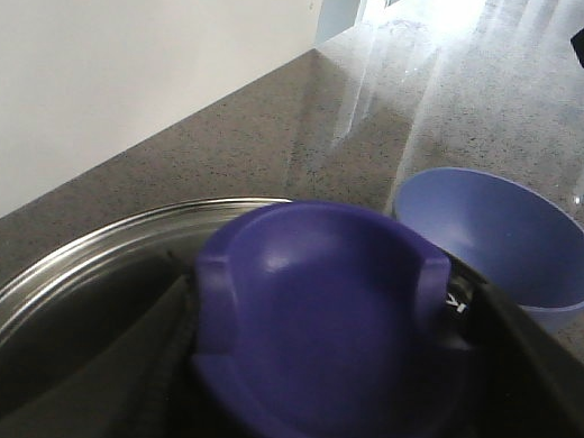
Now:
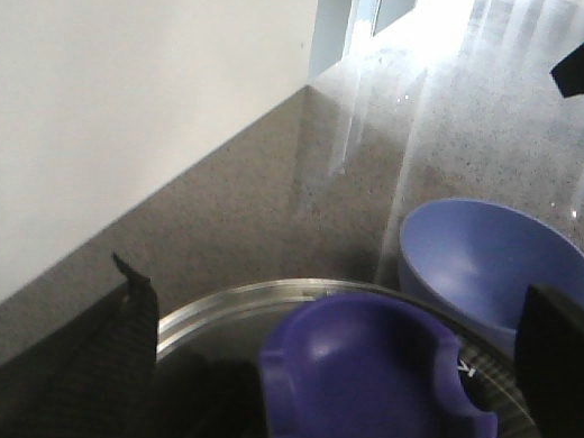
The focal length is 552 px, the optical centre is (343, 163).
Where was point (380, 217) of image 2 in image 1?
[377, 184]
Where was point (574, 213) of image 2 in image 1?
[578, 197]
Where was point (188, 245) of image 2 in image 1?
[174, 195]
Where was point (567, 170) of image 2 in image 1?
[575, 154]
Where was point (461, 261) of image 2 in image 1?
[457, 231]
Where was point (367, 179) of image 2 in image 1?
[367, 145]
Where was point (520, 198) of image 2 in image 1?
[524, 177]
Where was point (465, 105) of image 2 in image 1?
[475, 81]
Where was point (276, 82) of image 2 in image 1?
[281, 41]
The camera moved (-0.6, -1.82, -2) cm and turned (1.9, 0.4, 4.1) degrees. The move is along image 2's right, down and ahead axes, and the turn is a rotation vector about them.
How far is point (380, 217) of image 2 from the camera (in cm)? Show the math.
Same point in image 1: (377, 184)
Lens distortion: small
With the camera's turn undone = (377, 184) rotated by (-1.9, -0.4, -4.1) degrees = (375, 200)
Shift in y = 200 − 217 = -17 px
Pixels from centre = 200 − 163 = 37 px
Depth = (focal length × move down − pixels from centre × move ahead) / shift = (552 × (-1.82) − 37 × (-2)) / (-17) = (-1004.64 − (-74)) / (-17) = -930.64 / (-17) = 54.7 cm
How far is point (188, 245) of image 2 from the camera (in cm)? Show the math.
Same point in image 1: (174, 195)
Lens distortion: small
With the camera's turn undone = (174, 195) rotated by (-1.9, -0.4, -4.1) degrees = (173, 226)
Shift in y = 226 − 245 = -19 px
Pixels from centre = 226 − 163 = 63 px
Depth = (focal length × move down − pixels from centre × move ahead) / shift = (552 × (-1.82) − 63 × (-2)) / (-19) = (-1004.64 − (-126)) / (-19) = -878.64 / (-19) = 46.2 cm
